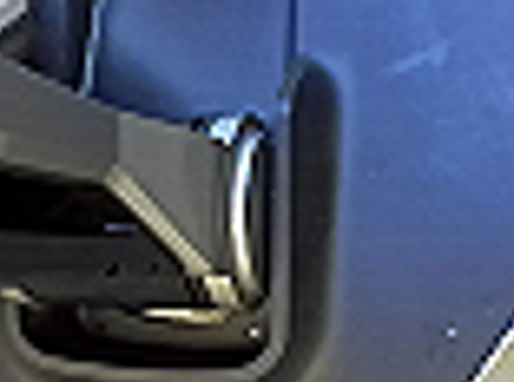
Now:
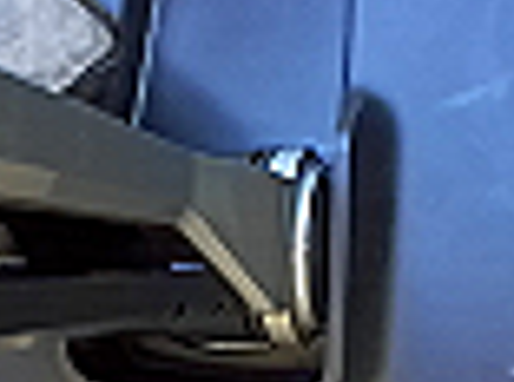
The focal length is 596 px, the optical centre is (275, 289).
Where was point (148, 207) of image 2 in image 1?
[67, 161]
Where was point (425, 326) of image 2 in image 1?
[366, 289]
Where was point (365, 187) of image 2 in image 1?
[308, 154]
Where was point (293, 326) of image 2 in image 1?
[233, 287]
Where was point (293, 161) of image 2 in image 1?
[233, 127]
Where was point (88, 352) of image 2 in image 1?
[41, 325]
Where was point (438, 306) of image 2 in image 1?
[379, 269]
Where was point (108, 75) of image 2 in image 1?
[54, 45]
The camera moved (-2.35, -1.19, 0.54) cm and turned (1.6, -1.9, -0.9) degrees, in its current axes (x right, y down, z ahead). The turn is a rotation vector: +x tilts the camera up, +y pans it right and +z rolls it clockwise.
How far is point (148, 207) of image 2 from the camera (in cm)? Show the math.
Same point in image 1: (67, 161)
Lens distortion: small
Corrected for the turn = (67, 161) rotated by (-1.6, 1.9, 0.9) degrees = (92, 177)
Parallax in x = 92 − 148 = -56 px
Pixels from centre = 92 − 275 = -183 px
Depth = (focal length × move right − pixels from centre × move ahead) ÷ parallax = (596 × (-2.35) − (-183) × 0.54) ÷ (-56) = (-1400.6 − (-98.82)) ÷ (-56) = -1301.78 ÷ (-56) = 23.2 cm
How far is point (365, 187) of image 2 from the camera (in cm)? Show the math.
Same point in image 1: (308, 154)
Lens distortion: small
Corrected for the turn = (308, 154) rotated by (-1.6, 1.9, 0.9) degrees = (330, 172)
Parallax in x = 330 − 365 = -35 px
Pixels from centre = 330 − 275 = 55 px
Depth = (focal length × move right − pixels from centre × move ahead) ÷ parallax = (596 × (-2.35) − 55 × 0.54) ÷ (-35) = (-1400.6 − 29.7) ÷ (-35) = -1430.3 ÷ (-35) = 40.9 cm
